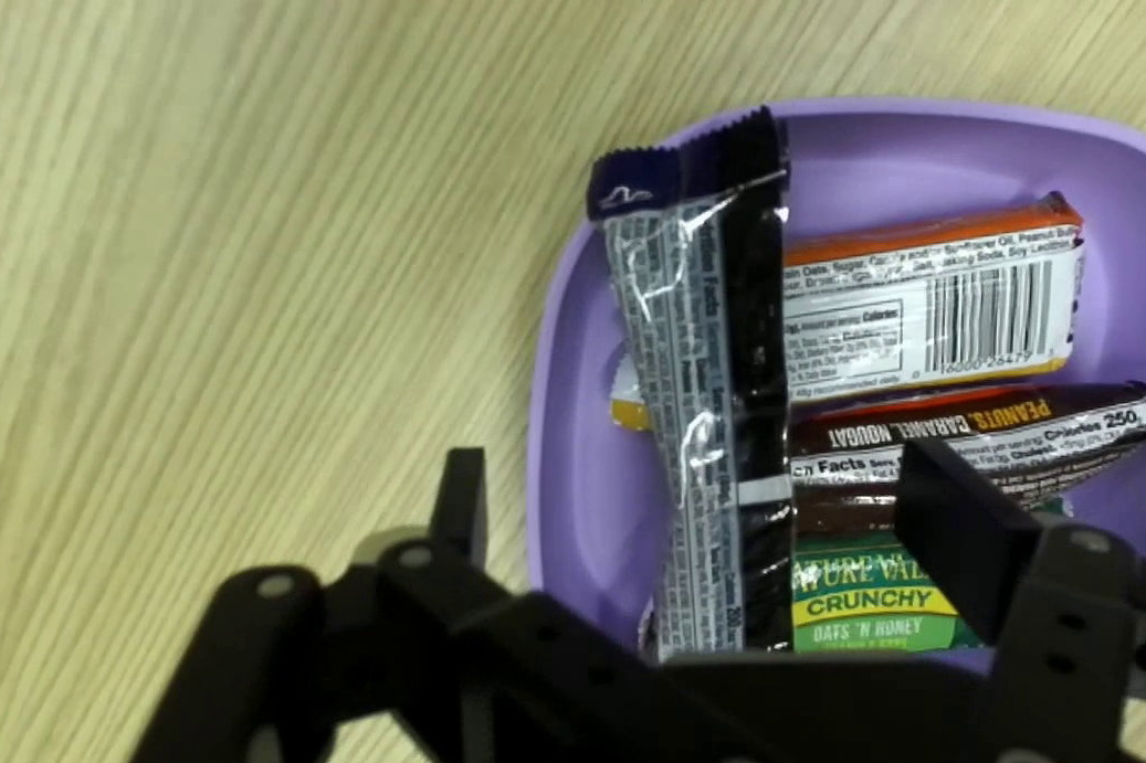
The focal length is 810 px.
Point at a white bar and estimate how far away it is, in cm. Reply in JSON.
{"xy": [945, 310], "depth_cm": 20.1}
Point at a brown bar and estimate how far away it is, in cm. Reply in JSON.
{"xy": [1021, 442], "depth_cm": 21.4}
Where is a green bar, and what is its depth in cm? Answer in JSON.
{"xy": [866, 602], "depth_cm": 23.1}
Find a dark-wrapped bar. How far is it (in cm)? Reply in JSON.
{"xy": [712, 385], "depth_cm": 19.0}
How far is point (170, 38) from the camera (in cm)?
20.0
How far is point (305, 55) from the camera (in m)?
0.203
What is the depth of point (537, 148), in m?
0.213
